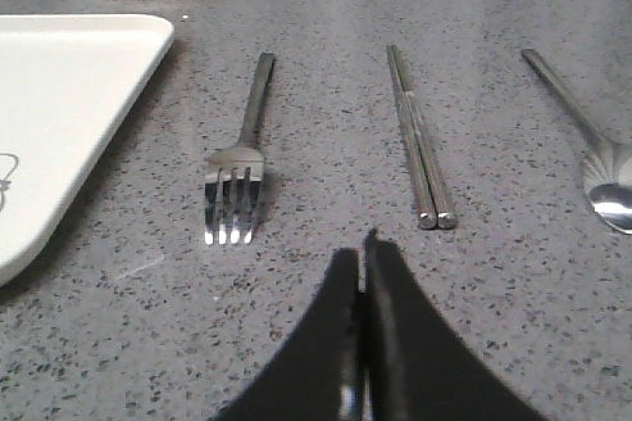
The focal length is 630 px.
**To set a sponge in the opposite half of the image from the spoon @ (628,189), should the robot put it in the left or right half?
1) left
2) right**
1

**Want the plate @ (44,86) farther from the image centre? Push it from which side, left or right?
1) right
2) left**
1

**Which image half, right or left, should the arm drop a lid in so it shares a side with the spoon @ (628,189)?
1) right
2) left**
1

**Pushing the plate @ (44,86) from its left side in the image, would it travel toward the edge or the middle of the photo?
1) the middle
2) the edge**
1

